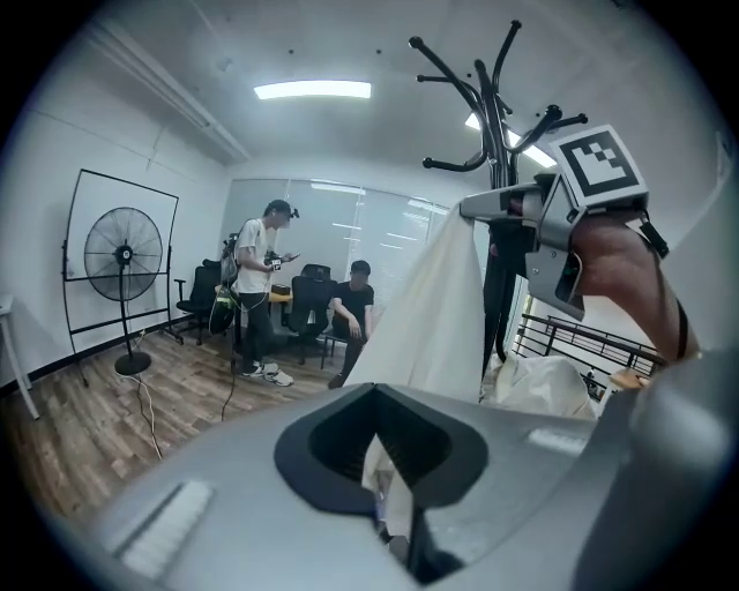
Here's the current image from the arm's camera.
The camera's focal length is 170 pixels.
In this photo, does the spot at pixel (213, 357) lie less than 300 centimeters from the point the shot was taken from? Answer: Yes
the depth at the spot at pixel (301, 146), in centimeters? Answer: 208 centimeters
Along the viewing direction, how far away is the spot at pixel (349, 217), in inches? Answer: 92 inches
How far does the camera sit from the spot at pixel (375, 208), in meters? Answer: 2.33 meters
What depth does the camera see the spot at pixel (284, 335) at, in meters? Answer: 2.38 meters
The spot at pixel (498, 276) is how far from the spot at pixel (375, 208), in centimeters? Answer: 246 centimeters
